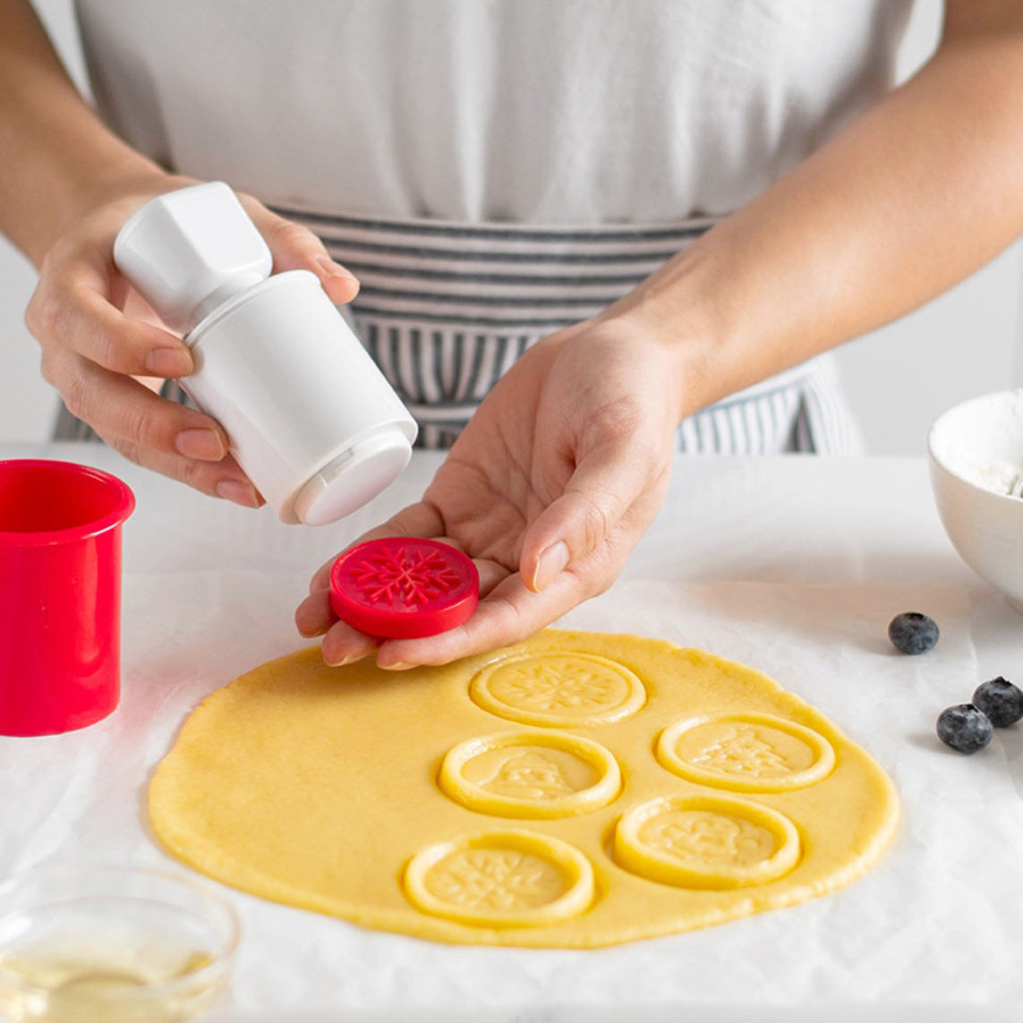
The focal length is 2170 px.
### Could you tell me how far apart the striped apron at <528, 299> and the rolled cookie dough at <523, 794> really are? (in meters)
0.313 metres

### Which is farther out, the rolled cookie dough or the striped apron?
the striped apron

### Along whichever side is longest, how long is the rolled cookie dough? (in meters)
0.245 metres

